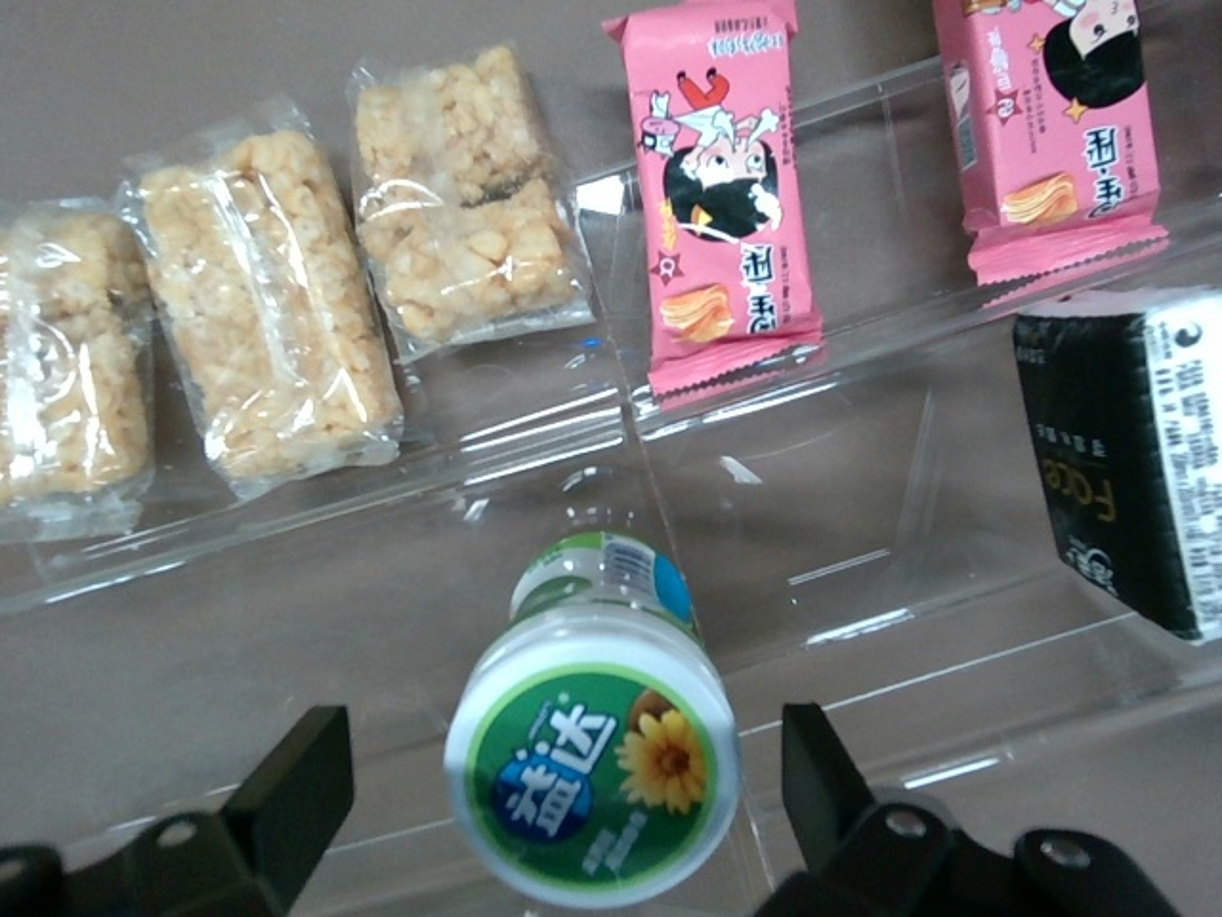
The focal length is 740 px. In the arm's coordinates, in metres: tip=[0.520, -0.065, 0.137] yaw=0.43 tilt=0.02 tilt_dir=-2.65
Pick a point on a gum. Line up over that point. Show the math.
Gum: at (592, 772)
Spot straight below the gripper: (573, 712)
Error right in the picture ≈ 0.005 m
Error up in the picture ≈ 0.001 m
Picture right, in the arm's axes = (cos(yaw), sin(yaw)) = (cos(0.43), sin(0.43)) = (0.909, 0.417)
Picture up, in the arm's axes = (-sin(yaw), cos(yaw)) = (-0.417, 0.909)
Move = error right × picture right + error up × picture up = 0.005 × (0.909, 0.417) + 0.001 × (-0.417, 0.909) = (0.004, 0.003) m
New position = tip + move = (0.520, -0.065) + (0.004, 0.003) = (0.524, -0.062) m
Distance to move = √(0.004² + 0.003²) = 0.005 m
Lined up already (within 0.02 m)? 0.005 < 0.02, so yes
